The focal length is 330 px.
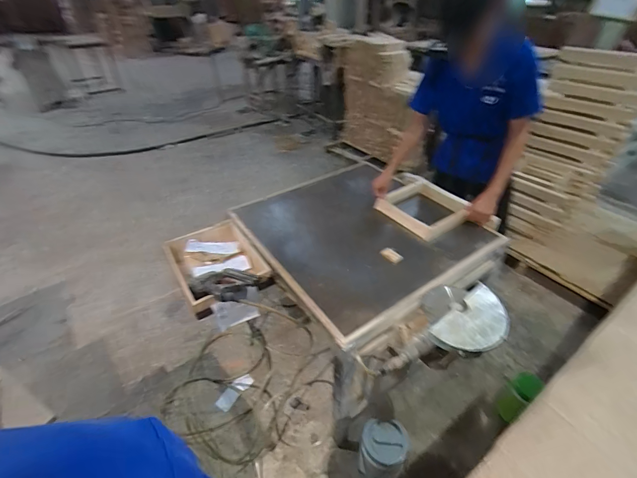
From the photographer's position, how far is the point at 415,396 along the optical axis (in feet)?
4.682

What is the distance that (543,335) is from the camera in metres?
1.734

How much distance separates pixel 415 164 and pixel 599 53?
1275mm

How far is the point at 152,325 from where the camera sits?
1.894m

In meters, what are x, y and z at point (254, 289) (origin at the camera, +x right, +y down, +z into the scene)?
(-0.246, 0.193, 1.259)

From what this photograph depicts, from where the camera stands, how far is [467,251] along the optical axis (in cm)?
119.9

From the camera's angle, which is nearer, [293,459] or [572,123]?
[293,459]

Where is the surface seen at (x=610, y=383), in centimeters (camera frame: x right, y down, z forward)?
(46.8, 23.1, 52.2)

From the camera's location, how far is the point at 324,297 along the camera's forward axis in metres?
1.089

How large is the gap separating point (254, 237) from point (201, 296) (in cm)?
32.9

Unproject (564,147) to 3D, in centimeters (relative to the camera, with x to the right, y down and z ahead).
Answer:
(161.4, -59.8, 213.6)

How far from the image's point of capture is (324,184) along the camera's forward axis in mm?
1630

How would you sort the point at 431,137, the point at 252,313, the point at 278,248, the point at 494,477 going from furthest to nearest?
the point at 431,137 → the point at 278,248 → the point at 252,313 → the point at 494,477

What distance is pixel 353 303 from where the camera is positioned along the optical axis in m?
1.050

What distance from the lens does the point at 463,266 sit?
3.840ft

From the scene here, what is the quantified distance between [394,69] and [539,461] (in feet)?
8.729

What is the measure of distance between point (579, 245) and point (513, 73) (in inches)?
59.71

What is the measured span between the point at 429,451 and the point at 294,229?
104.5cm

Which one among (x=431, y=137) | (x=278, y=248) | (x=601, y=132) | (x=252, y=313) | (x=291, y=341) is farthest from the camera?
(x=431, y=137)

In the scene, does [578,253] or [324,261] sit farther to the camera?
[578,253]

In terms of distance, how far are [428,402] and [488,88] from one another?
1.291 meters

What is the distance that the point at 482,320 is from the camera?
0.948 meters

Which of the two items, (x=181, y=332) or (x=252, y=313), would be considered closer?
(x=252, y=313)
